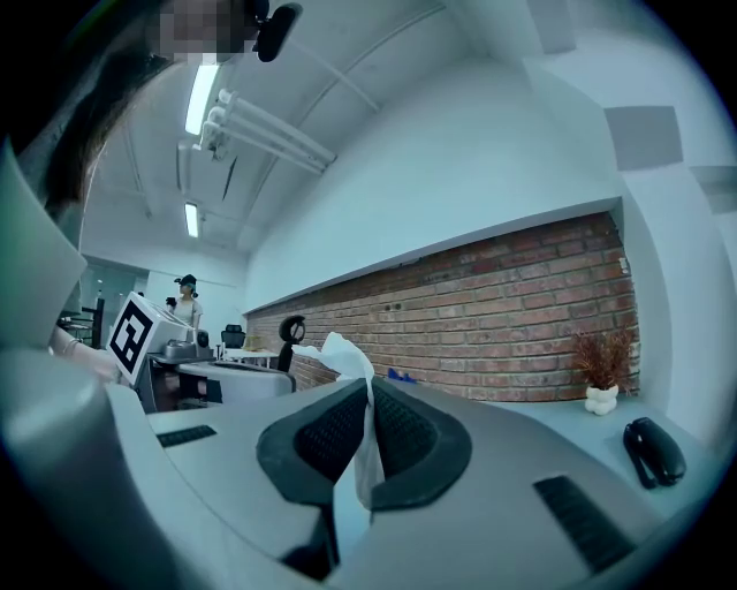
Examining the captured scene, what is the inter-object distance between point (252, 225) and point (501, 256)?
13.735ft

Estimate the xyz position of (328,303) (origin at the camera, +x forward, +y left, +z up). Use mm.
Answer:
(1405, 345, -81)

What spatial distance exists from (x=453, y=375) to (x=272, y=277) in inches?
95.19

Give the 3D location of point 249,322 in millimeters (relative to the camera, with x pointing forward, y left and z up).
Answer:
(3631, 2890, -673)

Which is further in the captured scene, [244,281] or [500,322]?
[244,281]

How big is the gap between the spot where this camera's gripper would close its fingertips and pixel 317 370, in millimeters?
1484

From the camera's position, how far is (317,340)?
1.45m

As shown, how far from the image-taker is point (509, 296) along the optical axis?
0.58m

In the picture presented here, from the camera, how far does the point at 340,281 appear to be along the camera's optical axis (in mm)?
1235

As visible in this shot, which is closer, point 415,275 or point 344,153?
point 415,275

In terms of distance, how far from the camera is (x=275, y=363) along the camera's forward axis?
207.8cm

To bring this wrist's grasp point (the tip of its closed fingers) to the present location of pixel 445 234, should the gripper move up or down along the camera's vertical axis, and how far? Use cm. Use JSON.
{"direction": "up", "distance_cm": 30.2}

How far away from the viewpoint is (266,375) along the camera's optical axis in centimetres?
13.2

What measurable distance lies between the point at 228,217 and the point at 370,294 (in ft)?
12.20

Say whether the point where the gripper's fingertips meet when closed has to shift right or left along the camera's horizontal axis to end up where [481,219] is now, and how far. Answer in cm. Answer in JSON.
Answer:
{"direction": "right", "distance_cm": 43.7}

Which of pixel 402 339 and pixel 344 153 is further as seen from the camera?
pixel 344 153

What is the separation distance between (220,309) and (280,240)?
9.740ft

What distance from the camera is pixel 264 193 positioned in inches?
92.95

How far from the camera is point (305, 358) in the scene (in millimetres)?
1550

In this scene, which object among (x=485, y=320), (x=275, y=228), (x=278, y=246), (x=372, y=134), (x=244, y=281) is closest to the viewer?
(x=485, y=320)

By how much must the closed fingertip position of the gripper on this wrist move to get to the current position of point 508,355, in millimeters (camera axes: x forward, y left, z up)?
(444, -539, -186)

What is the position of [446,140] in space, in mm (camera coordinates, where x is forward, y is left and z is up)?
(713, -407, 830)

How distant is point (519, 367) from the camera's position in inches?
20.13

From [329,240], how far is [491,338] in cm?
121.8

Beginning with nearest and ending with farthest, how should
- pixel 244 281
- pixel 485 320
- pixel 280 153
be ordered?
pixel 485 320
pixel 280 153
pixel 244 281

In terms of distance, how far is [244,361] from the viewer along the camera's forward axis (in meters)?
1.83

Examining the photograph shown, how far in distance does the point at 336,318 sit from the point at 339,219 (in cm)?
76.2
